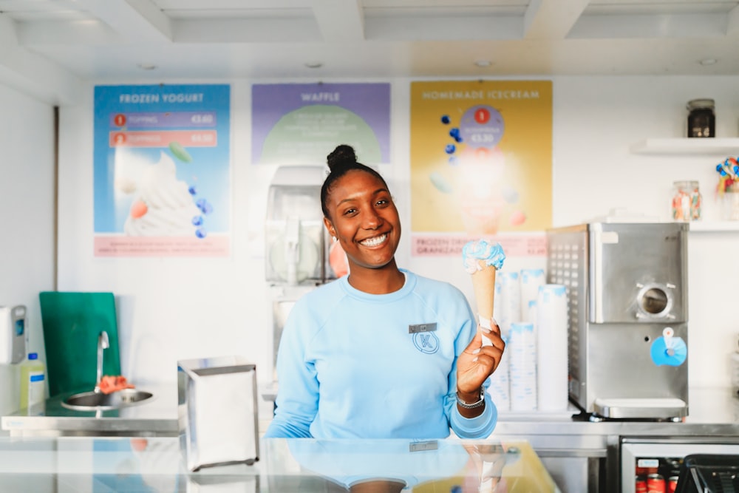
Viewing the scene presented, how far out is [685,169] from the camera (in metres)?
3.09

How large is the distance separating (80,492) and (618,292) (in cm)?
200

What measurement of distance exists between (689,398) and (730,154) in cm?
118

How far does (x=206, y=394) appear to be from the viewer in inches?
41.6

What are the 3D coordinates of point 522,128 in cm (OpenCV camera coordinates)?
(75, -58, 312)

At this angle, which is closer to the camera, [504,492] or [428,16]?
[504,492]

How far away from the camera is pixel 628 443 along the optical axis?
2.43 metres

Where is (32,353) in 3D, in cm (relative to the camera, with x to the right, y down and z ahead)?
(-145, 46, 275)

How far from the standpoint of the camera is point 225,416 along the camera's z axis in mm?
1074

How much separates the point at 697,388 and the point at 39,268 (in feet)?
10.5

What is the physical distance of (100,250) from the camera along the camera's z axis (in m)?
3.20

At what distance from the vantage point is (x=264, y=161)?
10.3ft

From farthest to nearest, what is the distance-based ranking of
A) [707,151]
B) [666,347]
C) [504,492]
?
[707,151]
[666,347]
[504,492]

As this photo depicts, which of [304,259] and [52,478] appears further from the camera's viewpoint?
[304,259]

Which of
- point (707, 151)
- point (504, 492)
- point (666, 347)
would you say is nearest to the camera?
point (504, 492)

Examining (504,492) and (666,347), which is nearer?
(504,492)

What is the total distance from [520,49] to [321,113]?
100 cm

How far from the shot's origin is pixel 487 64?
2.92 meters

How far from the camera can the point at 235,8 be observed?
2488 mm

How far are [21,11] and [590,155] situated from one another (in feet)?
8.40

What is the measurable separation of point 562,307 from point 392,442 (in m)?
1.42

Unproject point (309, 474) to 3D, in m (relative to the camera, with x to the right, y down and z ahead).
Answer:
(-0.11, 0.41, 1.15)

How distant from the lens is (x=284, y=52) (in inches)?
108
